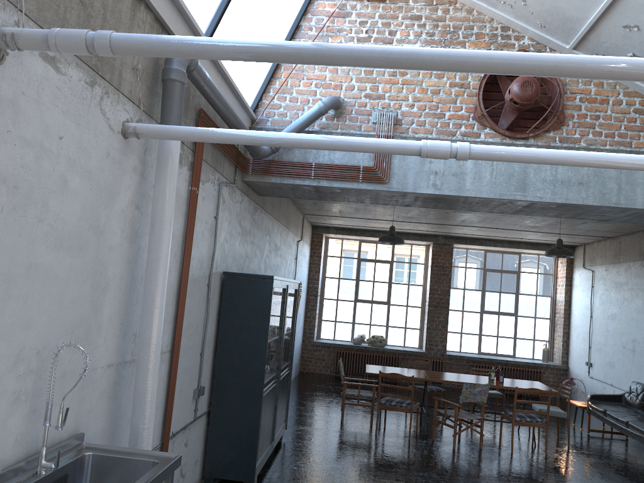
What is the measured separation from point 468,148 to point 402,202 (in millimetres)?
4012

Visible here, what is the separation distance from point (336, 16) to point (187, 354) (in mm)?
4484

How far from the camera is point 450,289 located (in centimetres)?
1463

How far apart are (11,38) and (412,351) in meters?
13.2

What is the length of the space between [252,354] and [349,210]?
20.0 feet

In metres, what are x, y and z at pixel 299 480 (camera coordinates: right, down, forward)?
(-0.26, 2.73, 6.37)

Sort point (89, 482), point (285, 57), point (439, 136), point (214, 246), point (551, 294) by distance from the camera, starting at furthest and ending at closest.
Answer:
point (551, 294) → point (439, 136) → point (214, 246) → point (89, 482) → point (285, 57)

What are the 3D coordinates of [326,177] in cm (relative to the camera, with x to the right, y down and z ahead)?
(5, -76, 668)

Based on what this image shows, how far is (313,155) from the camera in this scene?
671 cm

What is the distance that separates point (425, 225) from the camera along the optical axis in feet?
42.6

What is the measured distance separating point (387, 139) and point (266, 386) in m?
3.86

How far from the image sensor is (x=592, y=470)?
7834 mm

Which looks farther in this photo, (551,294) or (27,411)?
(551,294)

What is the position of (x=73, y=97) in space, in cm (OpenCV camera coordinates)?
(-132, -76, 297)

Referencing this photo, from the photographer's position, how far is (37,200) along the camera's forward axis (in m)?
2.72

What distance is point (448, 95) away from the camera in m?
6.75

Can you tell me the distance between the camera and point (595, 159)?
330 cm

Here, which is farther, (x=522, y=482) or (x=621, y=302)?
(x=621, y=302)

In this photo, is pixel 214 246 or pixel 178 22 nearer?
pixel 178 22

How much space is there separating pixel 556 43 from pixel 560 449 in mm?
6174

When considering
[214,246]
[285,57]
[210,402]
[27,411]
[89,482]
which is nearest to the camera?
[285,57]

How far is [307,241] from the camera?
46.5ft

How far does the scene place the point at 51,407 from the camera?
2807 mm
